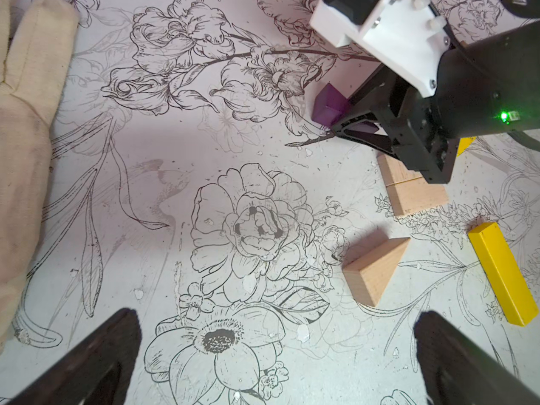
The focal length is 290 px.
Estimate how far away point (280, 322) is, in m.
0.23
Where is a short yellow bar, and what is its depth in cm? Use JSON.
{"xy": [492, 250], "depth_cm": 29.0}
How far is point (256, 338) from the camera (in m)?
0.22
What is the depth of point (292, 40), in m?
0.30
